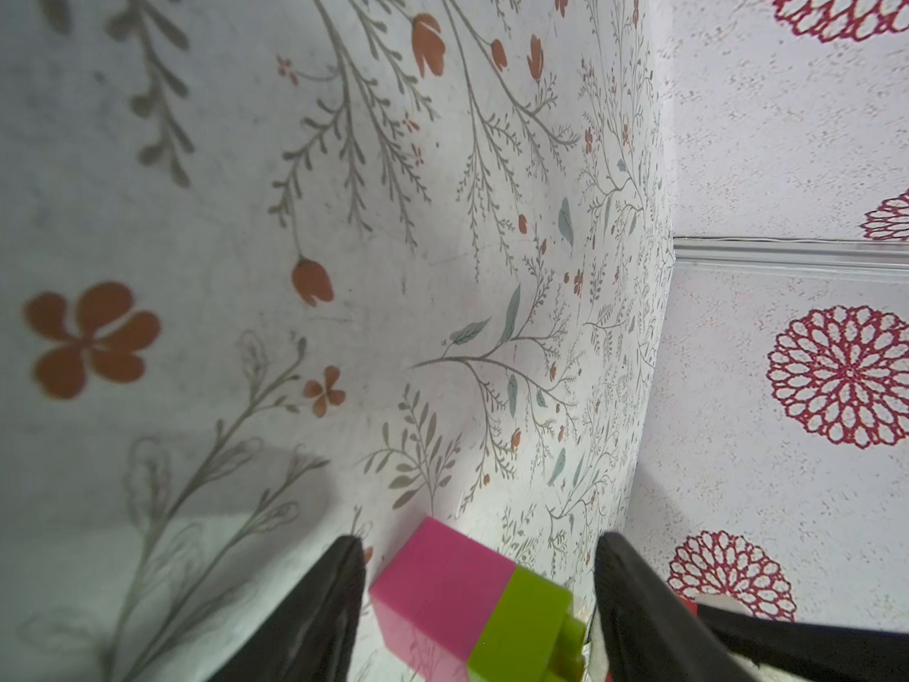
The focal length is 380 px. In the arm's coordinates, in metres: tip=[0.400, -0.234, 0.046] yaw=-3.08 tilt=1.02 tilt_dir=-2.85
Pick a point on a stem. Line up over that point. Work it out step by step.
Stem: pixel (521, 626)
Going straight down, the gripper lands at: (375, 495)
Error right in the image ≈ 0.007 m
Error up in the image ≈ -0.024 m
Image right, in the arm's axes = (cos(yaw), sin(yaw)) = (cos(-3.08), sin(-3.08)) = (-0.998, -0.062)
Image up, in the arm's axes = (-sin(yaw), cos(yaw)) = (0.062, -0.998)
Move = error right · image right + error up · image up = 0.007 · (-0.998, -0.062) + (-0.024) · (0.062, -0.998) = (-0.008, 0.024) m
New position = tip + move = (0.400, -0.234) + (-0.008, 0.024) = (0.392, -0.210) m
Distance to move = √((-0.008)² + 0.024²) = 0.025 m
Lined up before moving (within 0.02 m)? 0.025 ≥ 0.02, so no
